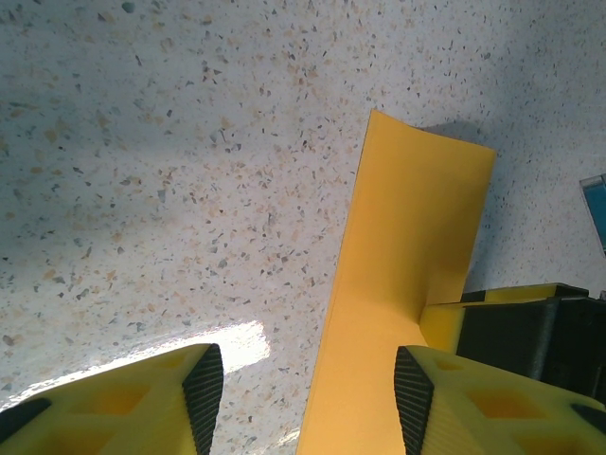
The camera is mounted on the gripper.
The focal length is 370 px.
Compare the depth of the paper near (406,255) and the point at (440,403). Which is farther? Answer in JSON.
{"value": "paper near (406,255)"}

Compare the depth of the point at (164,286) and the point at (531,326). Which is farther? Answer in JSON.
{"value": "point at (531,326)"}

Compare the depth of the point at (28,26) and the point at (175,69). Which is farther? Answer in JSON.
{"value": "point at (175,69)"}

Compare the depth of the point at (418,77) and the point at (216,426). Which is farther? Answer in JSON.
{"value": "point at (418,77)"}

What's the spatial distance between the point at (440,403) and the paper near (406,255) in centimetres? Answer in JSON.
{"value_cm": 15.2}

